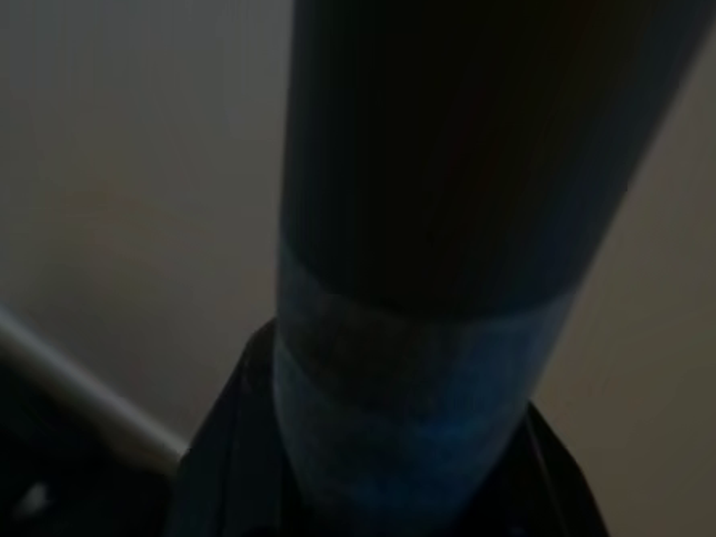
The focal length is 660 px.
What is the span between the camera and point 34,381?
0.827 meters

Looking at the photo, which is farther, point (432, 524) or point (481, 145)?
point (432, 524)

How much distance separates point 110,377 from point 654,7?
32.43 inches

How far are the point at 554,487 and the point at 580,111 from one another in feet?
0.150

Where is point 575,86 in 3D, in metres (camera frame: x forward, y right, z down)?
(0.040, 0.013, -0.011)

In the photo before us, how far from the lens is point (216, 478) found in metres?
0.066

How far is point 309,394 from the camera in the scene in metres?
0.058

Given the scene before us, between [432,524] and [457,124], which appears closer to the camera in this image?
[457,124]

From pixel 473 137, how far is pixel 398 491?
3.7 cm

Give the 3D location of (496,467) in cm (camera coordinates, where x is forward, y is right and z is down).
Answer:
(7.1, 1.5, 2.2)

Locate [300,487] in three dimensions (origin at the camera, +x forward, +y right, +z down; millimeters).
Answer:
(66, -6, 23)

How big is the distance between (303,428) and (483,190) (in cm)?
3.1

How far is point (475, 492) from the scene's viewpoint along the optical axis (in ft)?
0.231

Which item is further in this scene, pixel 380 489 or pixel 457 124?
pixel 380 489

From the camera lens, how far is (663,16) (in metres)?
0.041

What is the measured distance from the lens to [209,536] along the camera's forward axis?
6.2cm

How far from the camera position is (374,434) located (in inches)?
2.26

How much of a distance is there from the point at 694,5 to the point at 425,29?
0.019 meters

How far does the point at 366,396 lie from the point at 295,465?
1.6 cm

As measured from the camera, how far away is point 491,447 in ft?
0.213

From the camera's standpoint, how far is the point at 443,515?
0.231 ft
